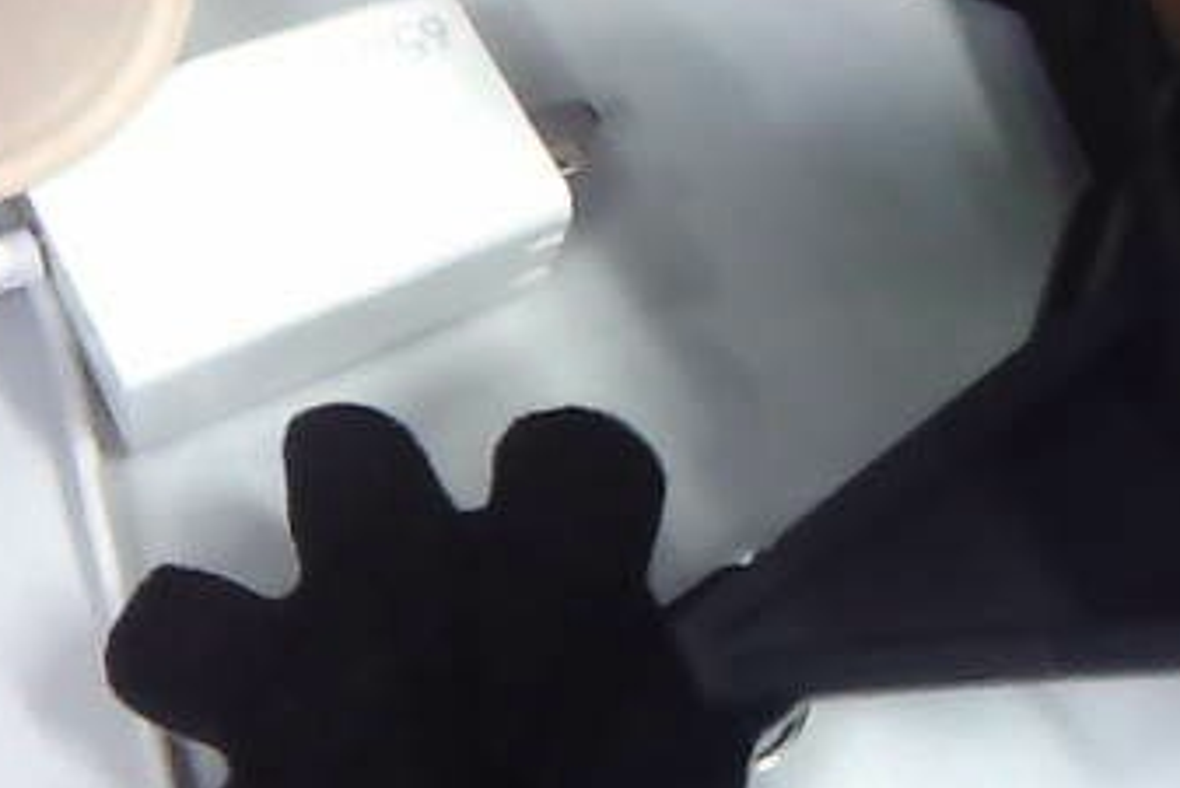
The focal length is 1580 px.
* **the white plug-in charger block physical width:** 4.7 centimetres.
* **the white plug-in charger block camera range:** 22.2 centimetres.
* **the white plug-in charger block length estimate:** 6.7 centimetres.
